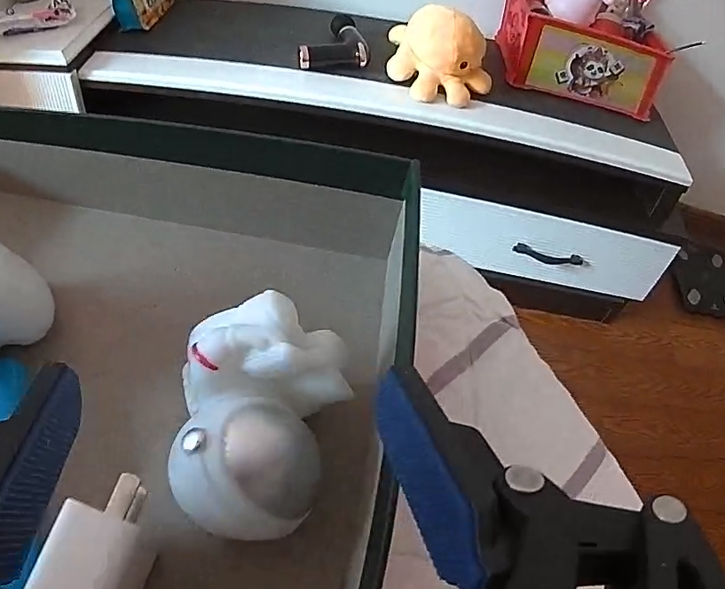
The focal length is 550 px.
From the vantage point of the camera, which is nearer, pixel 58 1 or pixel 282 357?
pixel 282 357

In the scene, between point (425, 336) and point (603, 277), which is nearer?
point (425, 336)

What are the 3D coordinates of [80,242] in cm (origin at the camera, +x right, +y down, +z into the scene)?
(-12.2, -2.1, 21.5)

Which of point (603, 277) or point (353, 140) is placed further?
point (603, 277)

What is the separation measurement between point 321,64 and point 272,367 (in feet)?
2.761

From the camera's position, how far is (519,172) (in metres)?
0.958

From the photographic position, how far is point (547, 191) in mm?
963

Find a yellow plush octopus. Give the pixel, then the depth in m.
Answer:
(444, 54), 0.844 m

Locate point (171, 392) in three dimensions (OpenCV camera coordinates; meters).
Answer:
(-0.066, 0.036, 0.184)

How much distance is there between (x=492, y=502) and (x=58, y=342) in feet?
0.564

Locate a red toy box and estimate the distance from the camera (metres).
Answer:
(580, 54), 0.896 metres

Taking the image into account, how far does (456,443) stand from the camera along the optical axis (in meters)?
0.094

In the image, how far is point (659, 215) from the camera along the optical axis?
38.08 inches

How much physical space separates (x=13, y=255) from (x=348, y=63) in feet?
2.749

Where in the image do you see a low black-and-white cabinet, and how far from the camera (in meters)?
(413, 90), 0.881 meters

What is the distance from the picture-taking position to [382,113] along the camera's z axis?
0.843 m

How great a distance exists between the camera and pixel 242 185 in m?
0.211

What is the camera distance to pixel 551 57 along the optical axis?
90.7 cm

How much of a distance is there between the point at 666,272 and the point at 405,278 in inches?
54.83

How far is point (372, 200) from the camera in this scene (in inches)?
8.37
